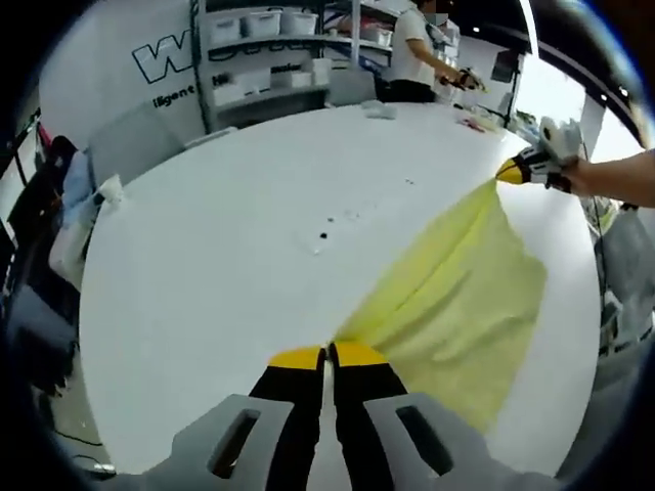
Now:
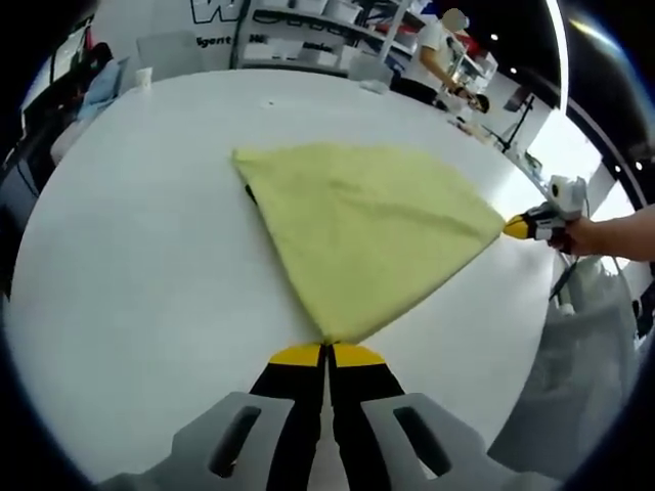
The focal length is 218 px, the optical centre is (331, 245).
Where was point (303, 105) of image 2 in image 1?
[358, 216]
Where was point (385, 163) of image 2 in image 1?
[492, 307]
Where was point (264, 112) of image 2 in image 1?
[327, 265]
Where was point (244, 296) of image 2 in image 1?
out of view
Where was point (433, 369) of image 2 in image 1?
out of view
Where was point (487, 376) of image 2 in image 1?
out of view
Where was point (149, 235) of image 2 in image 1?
out of view
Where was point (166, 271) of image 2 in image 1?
out of view
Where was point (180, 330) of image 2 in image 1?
out of view
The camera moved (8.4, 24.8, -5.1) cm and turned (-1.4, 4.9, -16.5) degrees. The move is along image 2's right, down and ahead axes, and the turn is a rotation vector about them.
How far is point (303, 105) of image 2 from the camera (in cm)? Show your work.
In image 1: (358, 216)
Lens distortion: too large to triangulate
Estimated depth ≈ 38.6 cm
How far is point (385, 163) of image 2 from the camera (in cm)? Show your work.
In image 1: (492, 307)
Lens distortion: too large to triangulate
Estimated depth ≈ 29.0 cm
